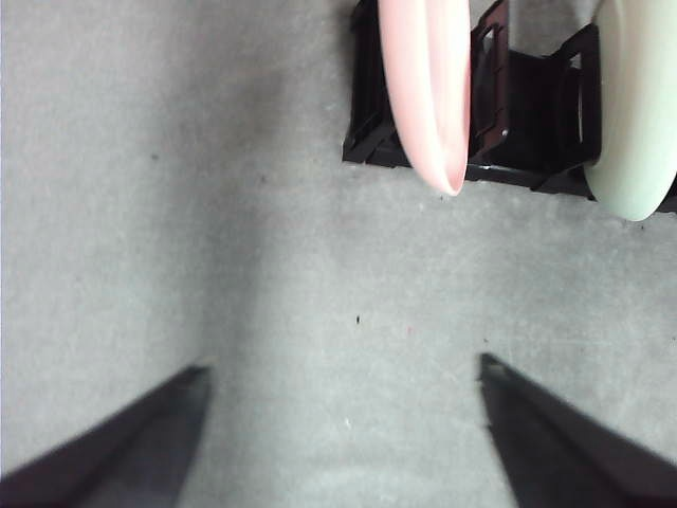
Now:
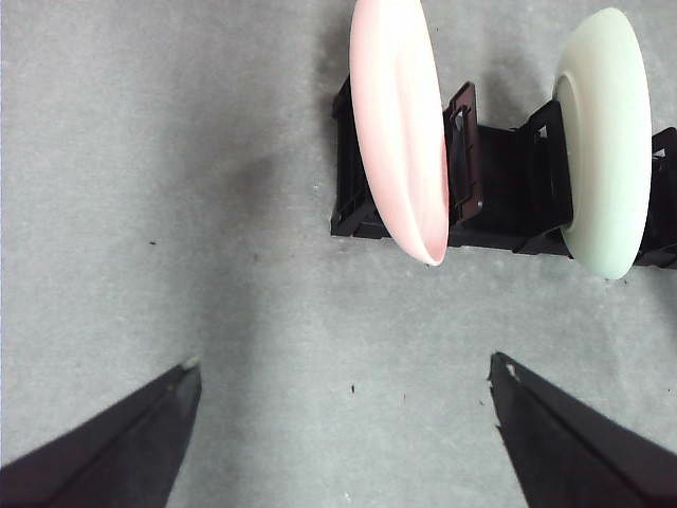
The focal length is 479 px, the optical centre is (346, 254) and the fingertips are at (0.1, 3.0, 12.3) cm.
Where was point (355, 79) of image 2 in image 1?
out of view
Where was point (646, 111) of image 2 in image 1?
out of view
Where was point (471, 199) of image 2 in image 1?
[495, 128]
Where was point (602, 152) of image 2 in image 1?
[642, 80]
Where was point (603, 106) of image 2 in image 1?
[649, 27]
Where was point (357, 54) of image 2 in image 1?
out of view
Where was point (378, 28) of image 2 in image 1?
out of view
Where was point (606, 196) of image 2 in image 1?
[641, 130]
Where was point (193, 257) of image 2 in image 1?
[197, 175]
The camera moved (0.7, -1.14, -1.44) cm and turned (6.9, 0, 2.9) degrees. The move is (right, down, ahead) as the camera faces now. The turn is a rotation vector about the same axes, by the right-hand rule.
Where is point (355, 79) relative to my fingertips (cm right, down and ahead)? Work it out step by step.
In image 1: out of view, so can't triangulate
Depth ≈ 25.8 cm
Right of the camera = (x - centre x) * depth / focal length = (355 - 346) * 25.8 / 479 = 0.5 cm
Down from the camera = (y - centre y) * depth / focal length = (79 - 254) * 25.8 / 479 = -9.4 cm
Offset = (right, down, depth) - fingertips = (0.5, -9.4, 25.8) - (0.1, 3.0, 12.3) = (0.4, -12.4, 13.5) cm
Would the fingertips close on that exact spot? no
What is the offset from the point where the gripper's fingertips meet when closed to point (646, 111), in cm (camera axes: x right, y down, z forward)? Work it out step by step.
In image 1: out of view, so can't triangulate
Depth ≈ 28.0 cm
Right of the camera = (x - centre x) * depth / focal length = (646 - 346) * 28.0 / 479 = 17.5 cm
Down from the camera = (y - centre y) * depth / focal length = (111 - 254) * 28.0 / 479 = -8.4 cm
Offset = (right, down, depth) - fingertips = (17.5, -8.4, 28.0) - (0.1, 3.0, 12.3) = (17.4, -11.4, 15.7) cm
Would the fingertips close on that exact spot? no
